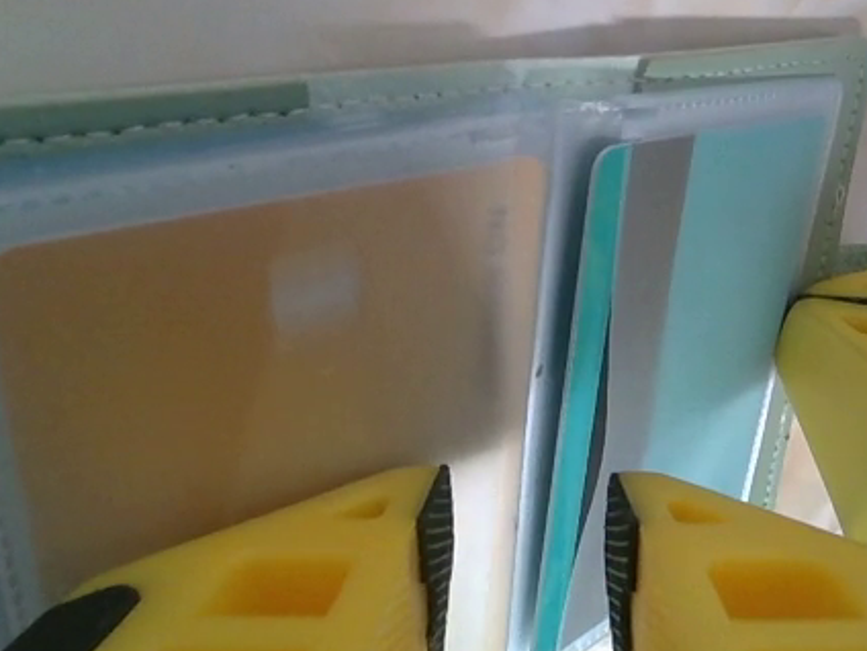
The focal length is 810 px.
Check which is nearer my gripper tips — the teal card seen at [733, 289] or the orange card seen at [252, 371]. The orange card, it's closer.
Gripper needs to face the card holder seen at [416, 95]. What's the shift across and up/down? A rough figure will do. Shift it 13 mm to the left and 44 mm up.
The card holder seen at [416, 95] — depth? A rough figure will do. Roughly 91 mm from the viewpoint.
